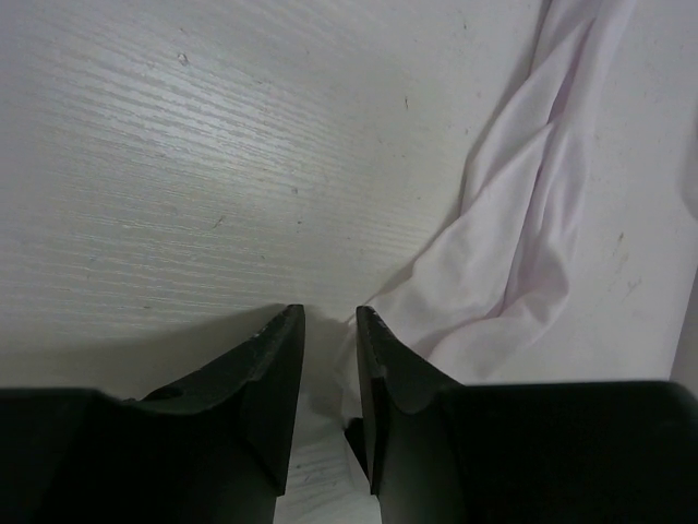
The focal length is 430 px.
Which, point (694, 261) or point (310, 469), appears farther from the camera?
point (694, 261)

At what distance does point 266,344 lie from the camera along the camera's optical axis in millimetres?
105

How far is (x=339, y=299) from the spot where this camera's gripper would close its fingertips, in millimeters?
18

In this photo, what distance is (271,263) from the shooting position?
0.470 feet

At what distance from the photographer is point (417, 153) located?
180 millimetres

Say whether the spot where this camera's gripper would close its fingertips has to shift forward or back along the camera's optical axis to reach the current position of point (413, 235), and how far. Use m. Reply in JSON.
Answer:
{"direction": "forward", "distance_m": 0.039}

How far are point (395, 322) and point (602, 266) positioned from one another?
0.856 ft

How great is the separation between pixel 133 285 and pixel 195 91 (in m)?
0.06

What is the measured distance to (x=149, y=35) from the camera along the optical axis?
4.23 inches

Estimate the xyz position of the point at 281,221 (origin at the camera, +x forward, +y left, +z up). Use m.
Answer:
(0.143, 0.020, 0.016)

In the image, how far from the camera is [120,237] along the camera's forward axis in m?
0.11

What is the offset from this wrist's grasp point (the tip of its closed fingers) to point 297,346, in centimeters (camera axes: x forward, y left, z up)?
(-1.2, 0.9, -0.9)

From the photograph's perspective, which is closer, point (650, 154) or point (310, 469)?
point (310, 469)

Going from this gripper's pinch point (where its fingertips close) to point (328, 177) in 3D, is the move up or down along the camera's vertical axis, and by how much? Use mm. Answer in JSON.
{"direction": "up", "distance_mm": 49}

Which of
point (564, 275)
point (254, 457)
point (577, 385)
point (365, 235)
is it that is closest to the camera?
point (577, 385)

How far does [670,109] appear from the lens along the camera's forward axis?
39.5cm

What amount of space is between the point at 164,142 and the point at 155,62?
0.02 metres

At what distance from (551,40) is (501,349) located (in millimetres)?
161

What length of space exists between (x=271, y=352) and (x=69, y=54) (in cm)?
8.4

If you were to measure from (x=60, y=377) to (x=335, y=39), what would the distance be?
13.2 centimetres

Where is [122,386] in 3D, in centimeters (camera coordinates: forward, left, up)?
(11.9, 6.2, -3.4)

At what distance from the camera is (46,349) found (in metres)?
0.10

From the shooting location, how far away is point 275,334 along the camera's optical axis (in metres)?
0.11

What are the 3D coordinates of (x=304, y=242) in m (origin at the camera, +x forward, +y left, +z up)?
(0.151, 0.013, 0.009)

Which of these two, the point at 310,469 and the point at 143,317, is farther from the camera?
the point at 310,469

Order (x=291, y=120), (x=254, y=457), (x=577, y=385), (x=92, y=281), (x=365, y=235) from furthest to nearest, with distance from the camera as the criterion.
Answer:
(x=365, y=235) > (x=291, y=120) > (x=92, y=281) > (x=254, y=457) > (x=577, y=385)

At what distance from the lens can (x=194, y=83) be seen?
0.383 ft
